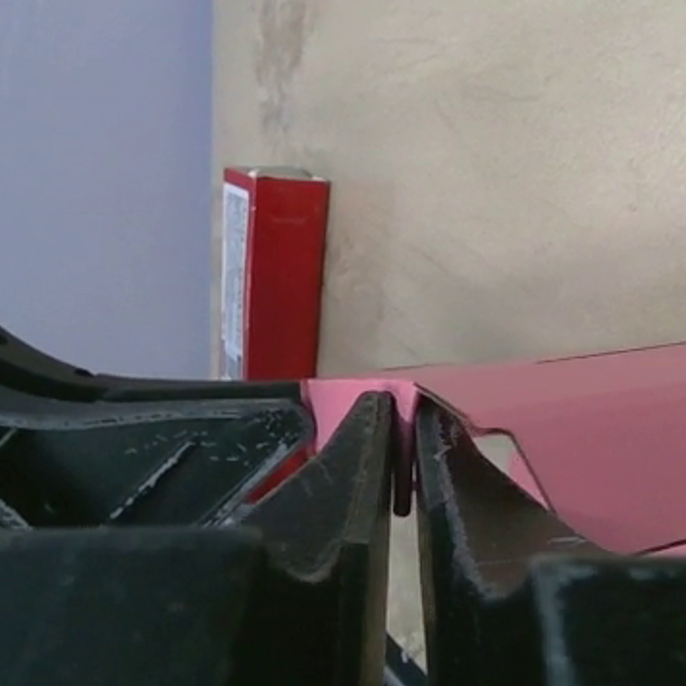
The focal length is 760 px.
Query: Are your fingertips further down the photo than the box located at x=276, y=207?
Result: Yep.
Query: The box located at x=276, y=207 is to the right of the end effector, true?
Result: nope
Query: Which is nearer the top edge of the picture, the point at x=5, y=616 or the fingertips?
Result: The fingertips are closer to the top edge than the point at x=5, y=616.
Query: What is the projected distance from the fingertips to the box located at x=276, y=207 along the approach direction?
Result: Around 21.0 cm to go.
